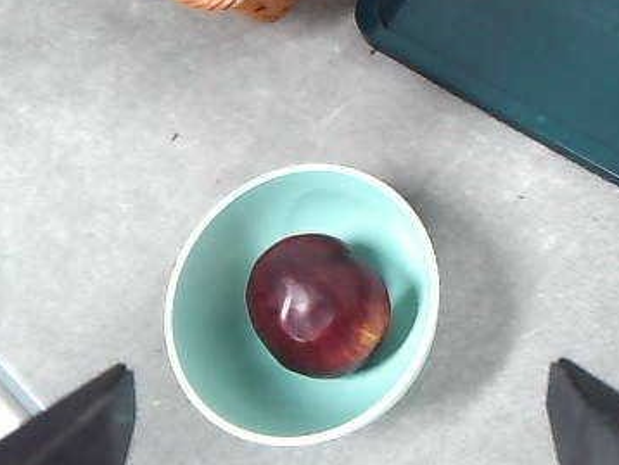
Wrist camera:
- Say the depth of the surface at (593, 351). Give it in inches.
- approximately 13.0 inches
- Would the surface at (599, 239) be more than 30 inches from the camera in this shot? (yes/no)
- no
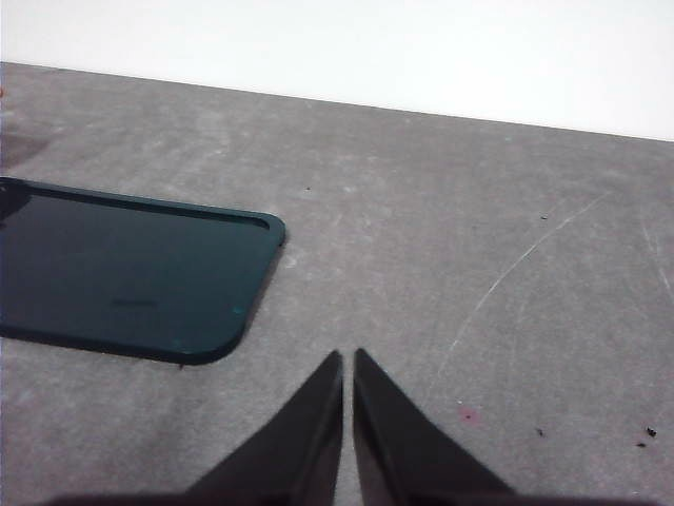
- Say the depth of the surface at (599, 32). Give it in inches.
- approximately 23.5 inches
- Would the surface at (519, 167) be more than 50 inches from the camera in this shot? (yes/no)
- no
